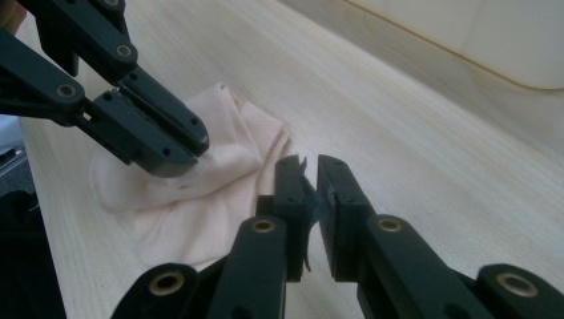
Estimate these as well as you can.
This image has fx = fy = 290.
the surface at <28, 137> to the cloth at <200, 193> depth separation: 5.8 centimetres
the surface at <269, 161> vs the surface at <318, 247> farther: the surface at <269, 161>
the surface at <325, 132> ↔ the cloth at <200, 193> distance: 7.8 centimetres
